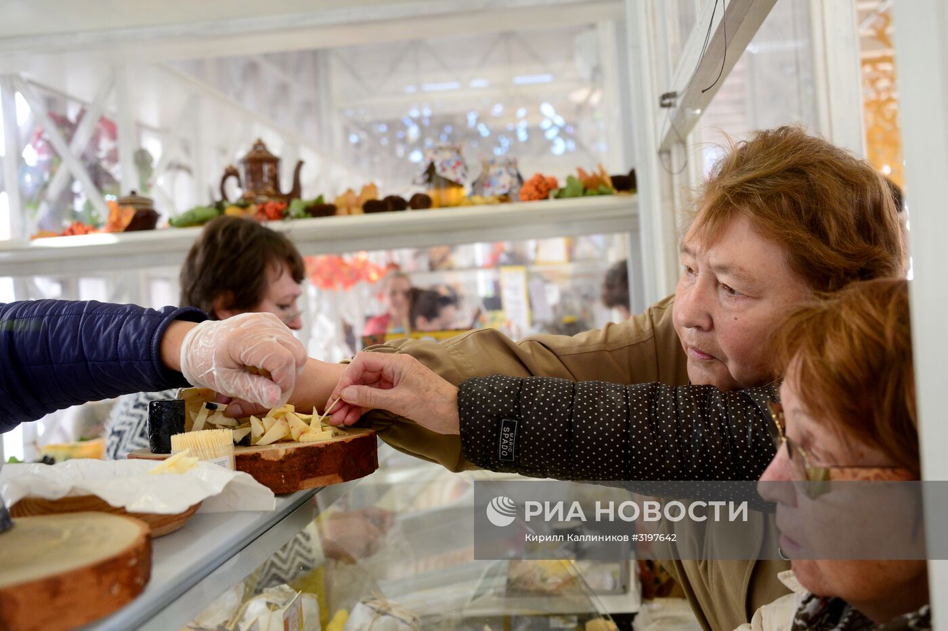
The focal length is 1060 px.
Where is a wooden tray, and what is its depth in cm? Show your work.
Location: (303, 462)
Edge pixels: (128, 455), (376, 458)
Span in pixels = √((376 - 128)² + (458 - 455)²) = 248 px
Physical span ≈ 26.9 cm
Distance = focal length · physical span / span in pixels = 1060 · 26.9 / 248 = 115.0 cm
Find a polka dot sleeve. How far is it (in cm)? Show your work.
Location: (614, 429)
Edge pixels: (461, 421), (768, 435)
Span in pixels = √((768 - 461)² + (435 - 421)²) = 307 px
Physical span ≈ 35.1 cm
Distance = focal length · physical span / span in pixels = 1060 · 35.1 / 307 = 121.2 cm
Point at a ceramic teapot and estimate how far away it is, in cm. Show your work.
Location: (261, 176)
Edge pixels: (224, 170), (298, 182)
Span in pixels = √((298 - 224)² + (182 - 170)²) = 75 px
Physical span ≈ 20.0 cm
Distance = focal length · physical span / span in pixels = 1060 · 20.0 / 75 = 282.7 cm
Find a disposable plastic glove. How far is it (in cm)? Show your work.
Location: (244, 358)
Edge pixels: (181, 350), (303, 365)
Span in pixels = √((303 - 181)² + (365 - 350)²) = 123 px
Physical span ≈ 13.9 cm
Distance = focal length · physical span / span in pixels = 1060 · 13.9 / 123 = 119.8 cm
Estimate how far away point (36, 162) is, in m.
3.260
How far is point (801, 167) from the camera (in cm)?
123.6
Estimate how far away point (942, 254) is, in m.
0.725
